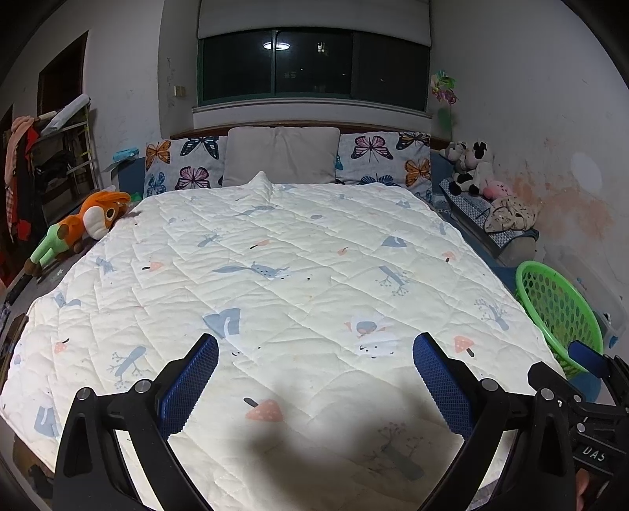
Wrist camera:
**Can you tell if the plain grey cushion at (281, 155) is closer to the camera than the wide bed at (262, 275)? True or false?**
false

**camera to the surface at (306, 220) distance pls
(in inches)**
17.4

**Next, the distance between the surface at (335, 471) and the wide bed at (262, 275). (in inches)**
9.5

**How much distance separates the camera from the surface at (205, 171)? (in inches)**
43.3

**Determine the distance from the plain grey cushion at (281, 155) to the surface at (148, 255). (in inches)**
36.6

